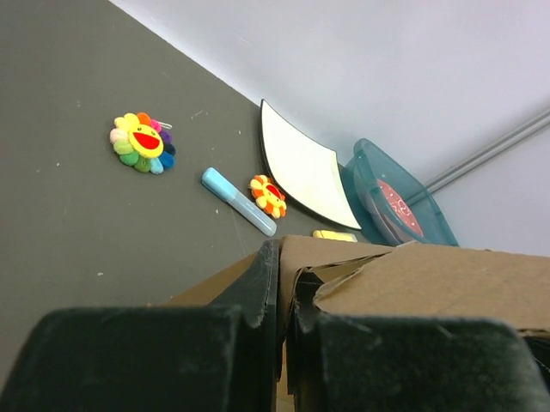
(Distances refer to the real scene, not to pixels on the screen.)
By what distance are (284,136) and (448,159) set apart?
0.49 meters

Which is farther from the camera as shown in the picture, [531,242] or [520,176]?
[520,176]

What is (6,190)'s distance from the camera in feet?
0.82

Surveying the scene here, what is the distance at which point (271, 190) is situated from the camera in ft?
1.55

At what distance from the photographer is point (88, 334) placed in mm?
33

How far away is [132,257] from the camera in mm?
292

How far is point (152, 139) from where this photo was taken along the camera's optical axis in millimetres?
361

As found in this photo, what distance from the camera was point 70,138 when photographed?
31.2cm

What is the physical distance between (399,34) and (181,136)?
437 millimetres

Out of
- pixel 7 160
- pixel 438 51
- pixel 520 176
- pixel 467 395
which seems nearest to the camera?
pixel 467 395

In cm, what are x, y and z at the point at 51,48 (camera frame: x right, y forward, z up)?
(-24.3, 35.5, 16.9)

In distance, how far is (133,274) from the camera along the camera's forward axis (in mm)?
285

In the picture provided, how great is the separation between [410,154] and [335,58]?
34.1cm

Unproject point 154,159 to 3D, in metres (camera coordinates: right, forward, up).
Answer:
(-0.134, 0.358, 0.051)

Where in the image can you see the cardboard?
(412, 275)

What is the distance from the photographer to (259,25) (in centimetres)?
55.8

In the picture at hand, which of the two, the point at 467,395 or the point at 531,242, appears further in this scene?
the point at 531,242

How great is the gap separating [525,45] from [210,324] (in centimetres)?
84.0
